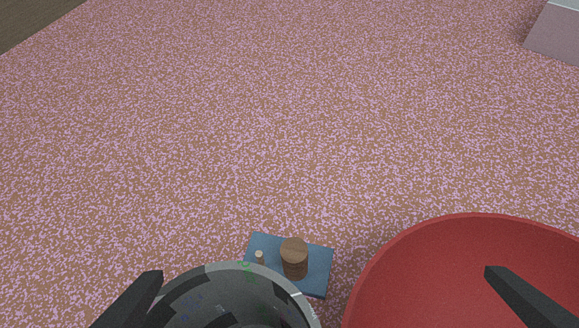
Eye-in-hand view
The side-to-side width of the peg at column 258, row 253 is 0.005 metres.
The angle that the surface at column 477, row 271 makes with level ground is 49 deg.
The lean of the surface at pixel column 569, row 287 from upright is 29 deg.
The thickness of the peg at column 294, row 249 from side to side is 0.018 metres.
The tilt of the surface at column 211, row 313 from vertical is 1 deg.
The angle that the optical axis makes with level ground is 51 deg.
